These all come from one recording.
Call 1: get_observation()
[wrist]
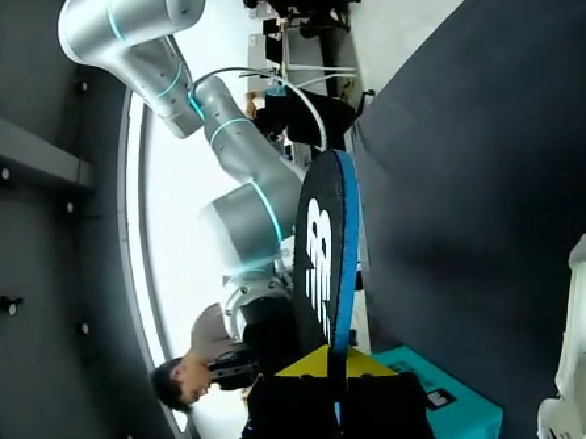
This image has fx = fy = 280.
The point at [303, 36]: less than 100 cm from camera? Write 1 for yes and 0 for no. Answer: 0
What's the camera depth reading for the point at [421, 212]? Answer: 51.6 cm
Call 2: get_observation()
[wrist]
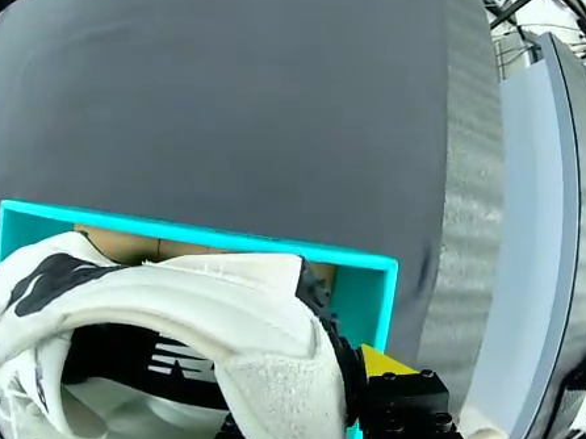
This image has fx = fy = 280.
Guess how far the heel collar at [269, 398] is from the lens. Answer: 6.2 cm
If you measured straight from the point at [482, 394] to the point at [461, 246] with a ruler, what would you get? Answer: 59.6 cm
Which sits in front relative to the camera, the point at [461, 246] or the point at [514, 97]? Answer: the point at [461, 246]
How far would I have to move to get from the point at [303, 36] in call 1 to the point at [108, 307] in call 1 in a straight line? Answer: 388.8 cm
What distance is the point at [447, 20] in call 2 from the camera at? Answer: 35.9 cm
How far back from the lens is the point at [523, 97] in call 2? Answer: 56.4 cm
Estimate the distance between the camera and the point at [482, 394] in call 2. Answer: 54.4 cm
